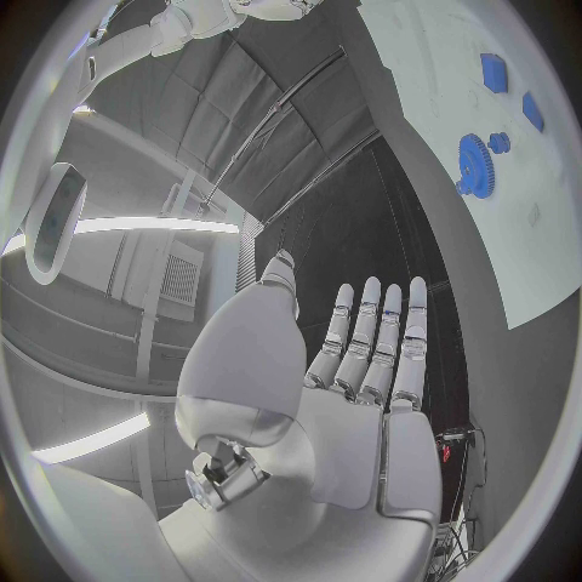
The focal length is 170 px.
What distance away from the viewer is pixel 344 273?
0.78 metres

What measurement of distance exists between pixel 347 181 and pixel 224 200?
1855 mm

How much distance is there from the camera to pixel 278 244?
1.12 meters

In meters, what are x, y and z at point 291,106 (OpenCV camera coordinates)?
(-0.016, -0.899, 0.764)

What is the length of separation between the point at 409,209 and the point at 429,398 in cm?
64.9

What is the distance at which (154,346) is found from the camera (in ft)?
4.56

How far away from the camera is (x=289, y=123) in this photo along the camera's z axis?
2.774 ft

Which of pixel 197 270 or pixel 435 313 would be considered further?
pixel 197 270

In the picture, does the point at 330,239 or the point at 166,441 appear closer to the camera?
the point at 330,239

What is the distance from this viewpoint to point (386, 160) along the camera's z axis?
0.69 metres

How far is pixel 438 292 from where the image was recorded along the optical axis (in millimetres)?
522

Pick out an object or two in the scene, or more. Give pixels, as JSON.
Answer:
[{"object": "blue gear", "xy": [475, 159]}]

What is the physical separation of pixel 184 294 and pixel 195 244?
559mm

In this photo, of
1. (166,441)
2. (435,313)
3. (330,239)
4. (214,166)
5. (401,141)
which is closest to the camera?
(401,141)

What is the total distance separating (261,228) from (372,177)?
0.97 metres

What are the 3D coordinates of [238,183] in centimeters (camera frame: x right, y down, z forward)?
(-43.8, -68.0, 115.7)

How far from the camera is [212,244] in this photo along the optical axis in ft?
6.79

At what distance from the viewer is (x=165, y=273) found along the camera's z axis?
5.012 ft
